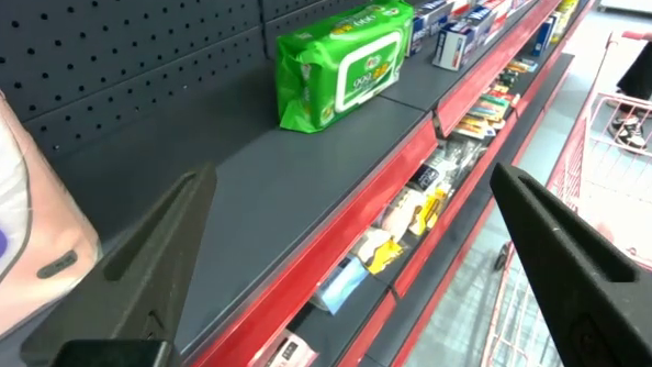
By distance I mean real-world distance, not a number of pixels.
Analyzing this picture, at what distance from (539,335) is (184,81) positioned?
1287 millimetres

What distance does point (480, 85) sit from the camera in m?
0.585

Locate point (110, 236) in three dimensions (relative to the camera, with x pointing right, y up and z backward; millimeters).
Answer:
(-199, -49, -334)

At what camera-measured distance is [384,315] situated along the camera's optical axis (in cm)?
74.4

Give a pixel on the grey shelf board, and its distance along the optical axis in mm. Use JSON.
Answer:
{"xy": [296, 193], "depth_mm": 365}

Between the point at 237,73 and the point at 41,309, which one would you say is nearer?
the point at 41,309

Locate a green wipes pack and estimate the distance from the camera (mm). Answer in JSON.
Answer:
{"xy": [341, 62], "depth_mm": 394}

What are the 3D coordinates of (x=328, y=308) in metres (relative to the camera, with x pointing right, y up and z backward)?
(0.005, -0.237, -0.684)

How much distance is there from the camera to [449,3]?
25.38 inches

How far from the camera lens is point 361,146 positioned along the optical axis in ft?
1.376

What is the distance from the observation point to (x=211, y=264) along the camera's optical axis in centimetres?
30.7

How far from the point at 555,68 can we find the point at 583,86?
30.5 centimetres

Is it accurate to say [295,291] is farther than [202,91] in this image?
No

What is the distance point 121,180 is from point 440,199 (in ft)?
2.272

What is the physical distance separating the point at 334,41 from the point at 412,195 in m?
0.516

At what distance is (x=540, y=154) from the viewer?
1758 mm

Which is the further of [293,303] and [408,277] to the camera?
[408,277]

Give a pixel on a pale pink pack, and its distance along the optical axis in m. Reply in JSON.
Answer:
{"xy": [27, 232], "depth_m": 0.247}

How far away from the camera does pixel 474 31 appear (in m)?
0.543

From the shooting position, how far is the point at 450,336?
116.9 cm
